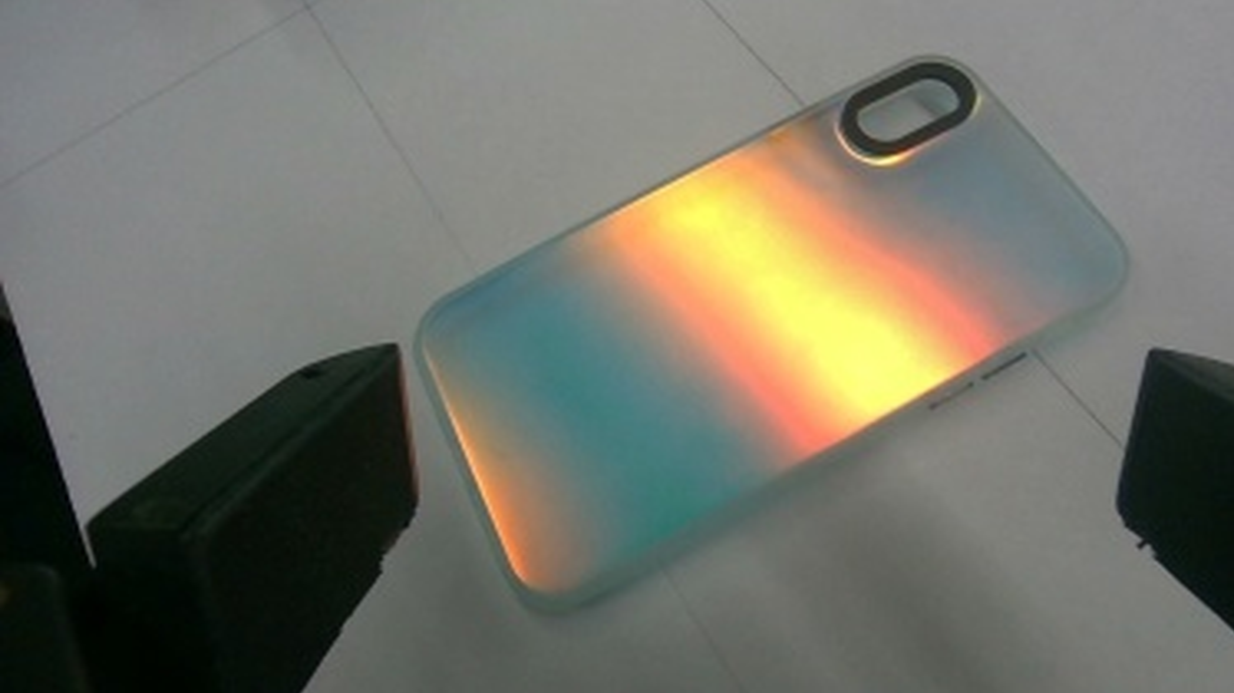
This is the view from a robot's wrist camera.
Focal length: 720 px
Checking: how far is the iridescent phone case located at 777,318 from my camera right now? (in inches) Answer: Looking through the camera, the iridescent phone case located at 777,318 is about 6 in away.
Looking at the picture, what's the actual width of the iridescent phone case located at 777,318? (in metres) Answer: The iridescent phone case located at 777,318 measures 0.07 m across.
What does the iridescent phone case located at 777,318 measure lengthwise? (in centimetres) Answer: Measured along its longest side, the iridescent phone case located at 777,318 is about 15 cm.
